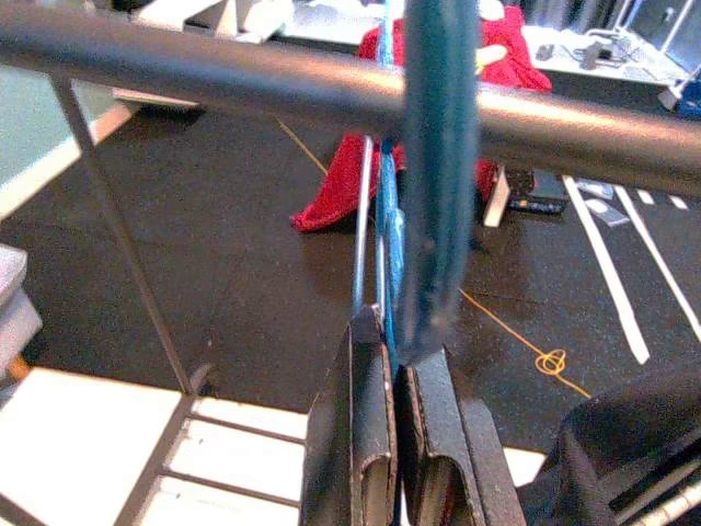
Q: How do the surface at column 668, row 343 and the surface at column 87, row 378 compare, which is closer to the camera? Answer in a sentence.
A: That's the surface at column 87, row 378.
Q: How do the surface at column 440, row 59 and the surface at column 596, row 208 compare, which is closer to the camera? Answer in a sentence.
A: That's the surface at column 440, row 59.
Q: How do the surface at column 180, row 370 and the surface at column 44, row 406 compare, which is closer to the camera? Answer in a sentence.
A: That's the surface at column 180, row 370.
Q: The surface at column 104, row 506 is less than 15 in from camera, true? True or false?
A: false
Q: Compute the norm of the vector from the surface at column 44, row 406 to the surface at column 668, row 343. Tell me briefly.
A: Best guess: 59.4 in.
